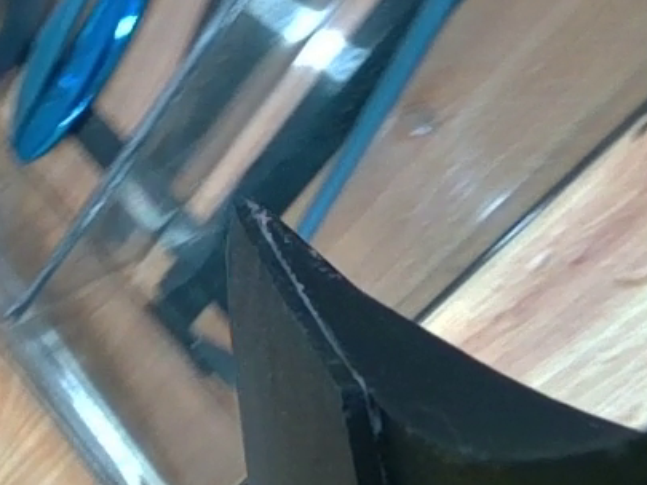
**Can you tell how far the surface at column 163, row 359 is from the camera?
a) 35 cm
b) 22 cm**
a

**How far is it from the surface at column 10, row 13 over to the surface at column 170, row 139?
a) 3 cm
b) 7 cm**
b

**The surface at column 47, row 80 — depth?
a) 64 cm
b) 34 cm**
b

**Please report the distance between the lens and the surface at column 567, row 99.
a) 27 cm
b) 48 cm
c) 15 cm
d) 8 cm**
a

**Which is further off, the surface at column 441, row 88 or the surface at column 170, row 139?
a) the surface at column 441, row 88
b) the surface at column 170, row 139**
b

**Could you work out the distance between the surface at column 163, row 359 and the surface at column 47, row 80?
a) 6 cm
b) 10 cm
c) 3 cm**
b

